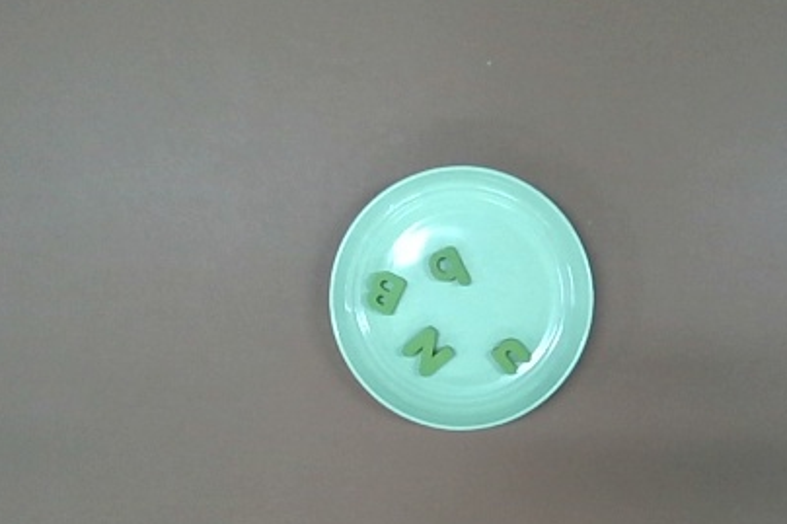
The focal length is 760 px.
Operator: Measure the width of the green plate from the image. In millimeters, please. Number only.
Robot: 197
